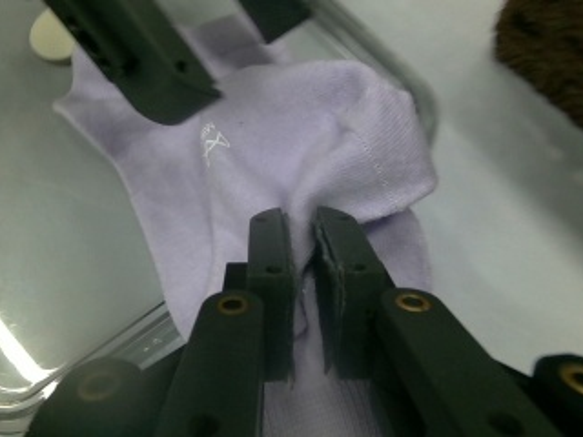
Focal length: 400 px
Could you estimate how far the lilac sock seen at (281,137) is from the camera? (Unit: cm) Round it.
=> That's 10 centimetres.
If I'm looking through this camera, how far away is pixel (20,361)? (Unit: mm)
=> Estimated at 131 millimetres.
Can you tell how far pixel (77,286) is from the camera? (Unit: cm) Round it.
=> That's 14 centimetres.
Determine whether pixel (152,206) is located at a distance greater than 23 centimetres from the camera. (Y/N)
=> N
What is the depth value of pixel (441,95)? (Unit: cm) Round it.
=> I'd estimate 16 centimetres.
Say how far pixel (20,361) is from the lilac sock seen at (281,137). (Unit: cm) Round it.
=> Straight line: 12 centimetres.
